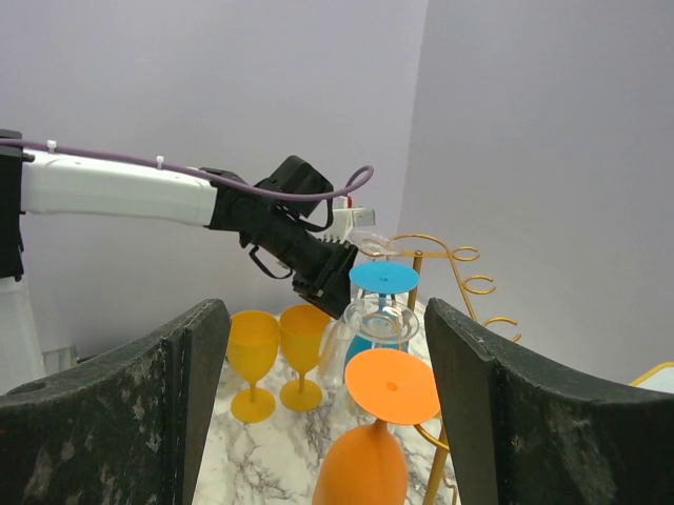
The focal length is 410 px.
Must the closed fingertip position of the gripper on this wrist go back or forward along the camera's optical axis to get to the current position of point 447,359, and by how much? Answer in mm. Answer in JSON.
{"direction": "back", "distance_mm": 31}

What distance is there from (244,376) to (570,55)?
67.9cm

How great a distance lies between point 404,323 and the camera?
37.6 cm

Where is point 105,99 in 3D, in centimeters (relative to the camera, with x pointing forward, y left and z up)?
(62.7, 36.0, 24.0)

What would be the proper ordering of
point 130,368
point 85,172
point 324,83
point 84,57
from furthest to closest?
point 324,83, point 84,57, point 85,172, point 130,368

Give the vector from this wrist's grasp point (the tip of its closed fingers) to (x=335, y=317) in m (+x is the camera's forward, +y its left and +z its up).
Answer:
(0.456, 0.001, -0.071)

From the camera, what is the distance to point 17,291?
39.9 centimetres

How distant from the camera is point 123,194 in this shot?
408 mm

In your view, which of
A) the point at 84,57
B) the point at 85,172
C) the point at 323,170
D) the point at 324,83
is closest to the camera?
the point at 85,172

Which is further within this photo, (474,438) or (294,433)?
(294,433)

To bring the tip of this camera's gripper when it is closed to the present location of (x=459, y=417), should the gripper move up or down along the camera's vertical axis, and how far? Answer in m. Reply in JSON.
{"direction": "down", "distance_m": 0.022}

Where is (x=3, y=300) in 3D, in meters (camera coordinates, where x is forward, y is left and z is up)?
(0.392, 0.324, -0.043)

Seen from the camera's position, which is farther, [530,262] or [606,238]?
[530,262]

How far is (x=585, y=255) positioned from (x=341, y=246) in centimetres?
38.9

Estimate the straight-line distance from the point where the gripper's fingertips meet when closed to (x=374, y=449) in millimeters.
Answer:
222

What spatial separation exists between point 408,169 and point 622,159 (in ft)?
1.575

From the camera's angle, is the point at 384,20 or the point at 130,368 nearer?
the point at 130,368

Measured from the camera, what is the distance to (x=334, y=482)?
0.332 m

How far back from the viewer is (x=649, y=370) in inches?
21.04

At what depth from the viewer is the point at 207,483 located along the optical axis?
57.0 cm

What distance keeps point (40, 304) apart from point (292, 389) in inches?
18.22

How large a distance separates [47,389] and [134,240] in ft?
2.446

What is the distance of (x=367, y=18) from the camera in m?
0.777

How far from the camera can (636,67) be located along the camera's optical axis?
1.736 feet

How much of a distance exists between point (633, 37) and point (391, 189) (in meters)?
0.549

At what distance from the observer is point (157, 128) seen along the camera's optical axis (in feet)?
2.236

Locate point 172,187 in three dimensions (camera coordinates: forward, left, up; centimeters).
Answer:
(43.1, 17.6, 7.1)
